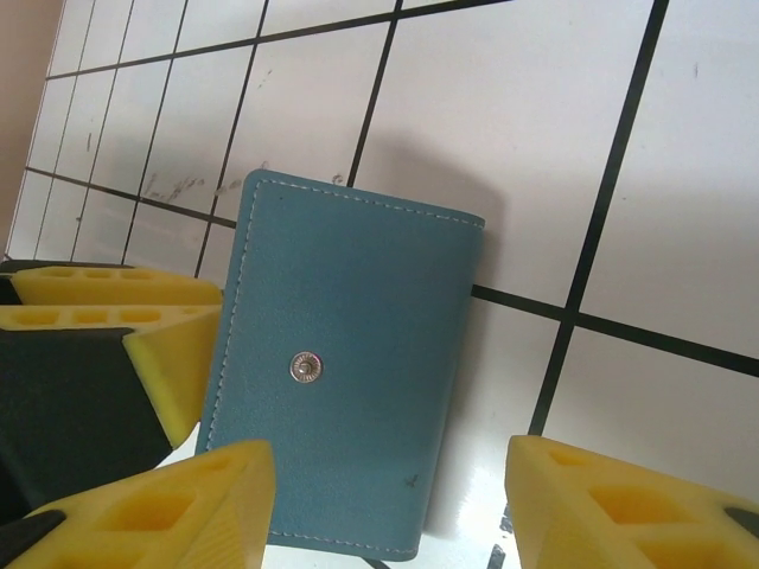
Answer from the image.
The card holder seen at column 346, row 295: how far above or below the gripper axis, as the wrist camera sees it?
1.2 cm up
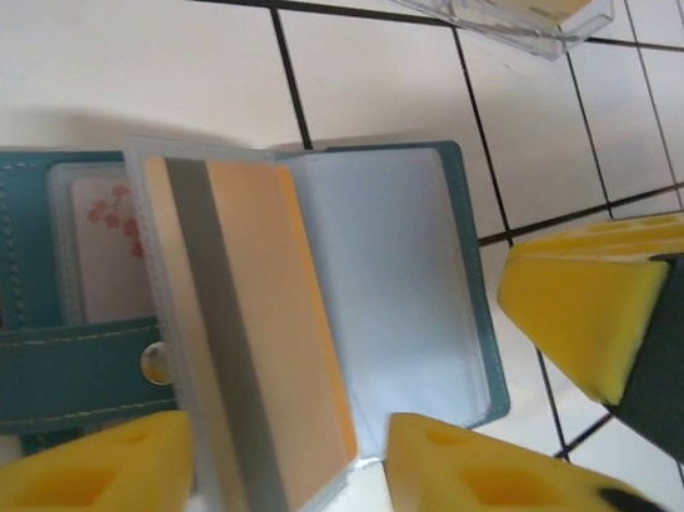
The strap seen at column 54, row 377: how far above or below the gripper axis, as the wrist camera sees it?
0.2 cm up
